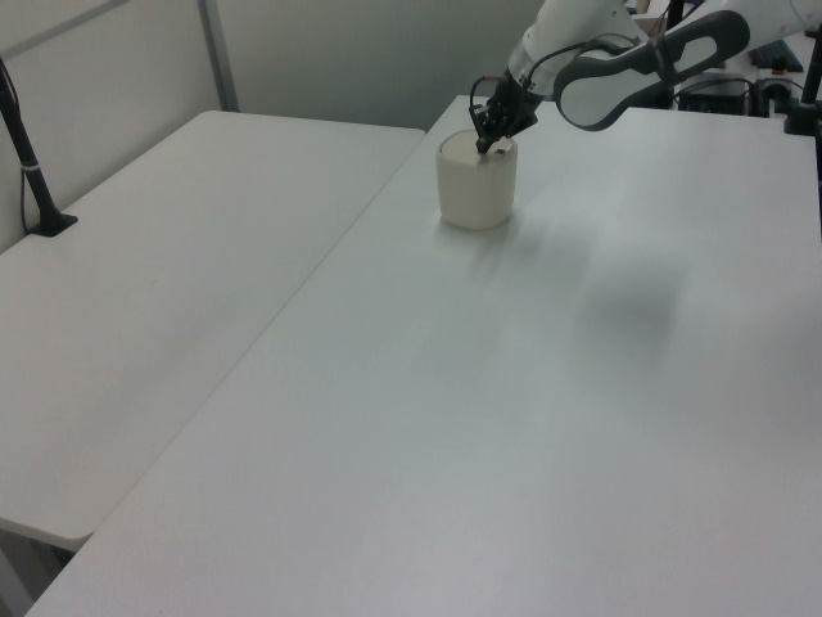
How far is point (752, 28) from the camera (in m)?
0.921
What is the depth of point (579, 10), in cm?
105.0
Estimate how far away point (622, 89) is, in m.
1.009
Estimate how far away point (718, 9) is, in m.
0.921
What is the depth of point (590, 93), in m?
1.025
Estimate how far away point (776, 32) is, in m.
0.928
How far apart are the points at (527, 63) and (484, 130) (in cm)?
16.1
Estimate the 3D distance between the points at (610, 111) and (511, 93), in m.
0.208
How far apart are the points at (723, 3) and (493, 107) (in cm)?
39.6
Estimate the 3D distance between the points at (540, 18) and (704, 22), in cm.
25.1
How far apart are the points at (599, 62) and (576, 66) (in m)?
0.030
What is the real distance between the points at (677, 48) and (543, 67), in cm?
22.8
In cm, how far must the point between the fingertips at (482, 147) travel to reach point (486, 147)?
1.8
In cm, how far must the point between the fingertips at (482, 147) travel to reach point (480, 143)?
2.4
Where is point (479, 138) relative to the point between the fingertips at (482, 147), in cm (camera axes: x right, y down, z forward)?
-0.6, -1.0, -2.3
